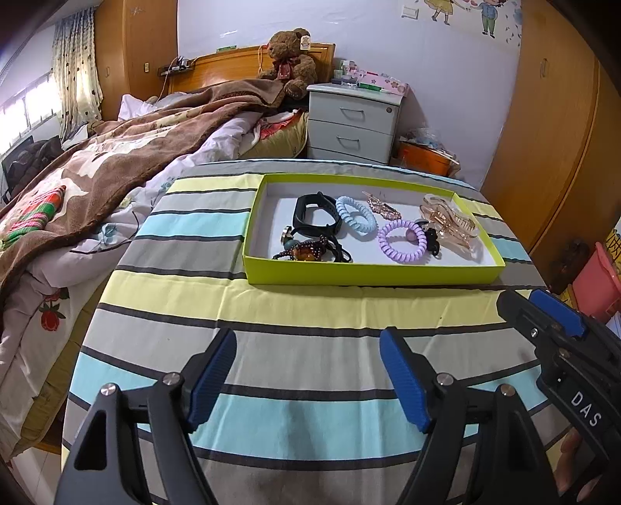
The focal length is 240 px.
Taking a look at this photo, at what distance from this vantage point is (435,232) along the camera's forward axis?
0.24 metres

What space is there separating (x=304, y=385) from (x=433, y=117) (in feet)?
4.82

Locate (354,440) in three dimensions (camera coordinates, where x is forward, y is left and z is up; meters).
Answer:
(0.127, -0.032, -0.116)

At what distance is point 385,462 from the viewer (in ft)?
0.38

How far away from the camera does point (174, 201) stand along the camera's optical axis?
299mm

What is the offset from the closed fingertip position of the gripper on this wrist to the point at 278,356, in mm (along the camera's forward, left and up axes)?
(38, 21, -31)

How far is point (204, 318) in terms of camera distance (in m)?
0.18

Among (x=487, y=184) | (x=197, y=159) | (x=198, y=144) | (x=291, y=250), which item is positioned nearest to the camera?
(x=291, y=250)

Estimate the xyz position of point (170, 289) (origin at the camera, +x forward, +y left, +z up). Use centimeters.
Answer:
(20.0, 13.0, -2.2)

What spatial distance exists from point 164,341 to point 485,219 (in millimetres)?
470

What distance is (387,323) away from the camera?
0.19 metres

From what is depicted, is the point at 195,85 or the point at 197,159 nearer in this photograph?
the point at 197,159

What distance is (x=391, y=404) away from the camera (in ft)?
0.47

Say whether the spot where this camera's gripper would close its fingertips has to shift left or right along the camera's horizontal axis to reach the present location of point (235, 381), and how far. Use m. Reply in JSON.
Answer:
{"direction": "left", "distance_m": 0.051}

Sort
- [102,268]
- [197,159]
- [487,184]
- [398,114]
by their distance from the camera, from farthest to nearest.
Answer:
[487,184] > [398,114] > [197,159] > [102,268]

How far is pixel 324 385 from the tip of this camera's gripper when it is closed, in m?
0.06

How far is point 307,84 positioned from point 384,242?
108.4cm

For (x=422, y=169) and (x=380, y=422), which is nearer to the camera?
(x=380, y=422)

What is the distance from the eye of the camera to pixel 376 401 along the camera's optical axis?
0.479 ft

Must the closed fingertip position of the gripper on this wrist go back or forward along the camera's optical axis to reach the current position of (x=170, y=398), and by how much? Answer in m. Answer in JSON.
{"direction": "back", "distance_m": 0.069}

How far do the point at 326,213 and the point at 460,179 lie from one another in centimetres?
140.0

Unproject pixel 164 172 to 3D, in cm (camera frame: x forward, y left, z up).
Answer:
(47.2, 34.5, 23.0)

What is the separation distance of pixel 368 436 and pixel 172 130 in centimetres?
107.9

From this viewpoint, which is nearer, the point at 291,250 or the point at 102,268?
the point at 291,250

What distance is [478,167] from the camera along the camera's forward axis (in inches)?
42.75

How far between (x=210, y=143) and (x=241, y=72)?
46.19 inches

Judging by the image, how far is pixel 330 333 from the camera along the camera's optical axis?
183 mm
